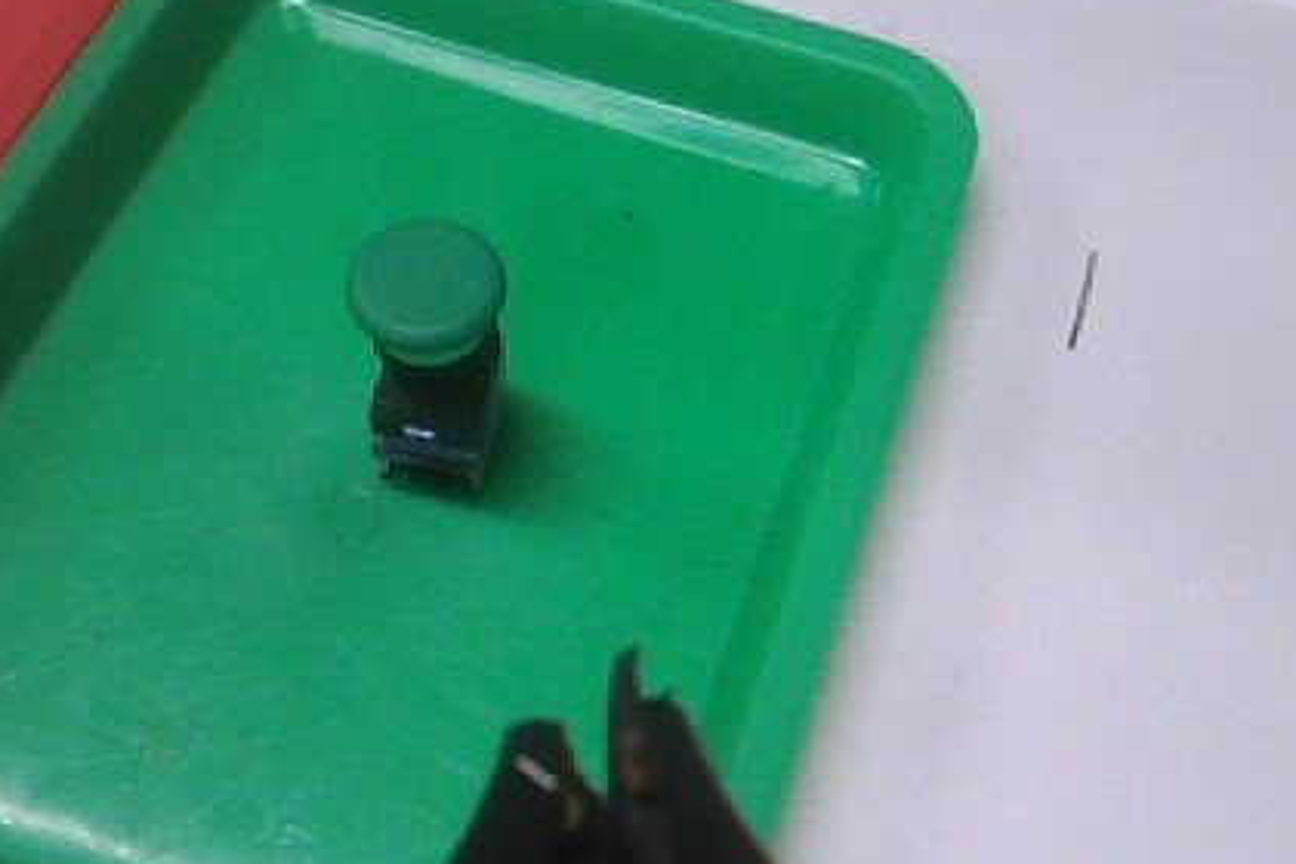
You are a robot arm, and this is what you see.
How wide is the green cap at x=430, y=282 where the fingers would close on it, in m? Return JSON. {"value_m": 0.036}
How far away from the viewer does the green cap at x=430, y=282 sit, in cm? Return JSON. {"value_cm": 35.4}
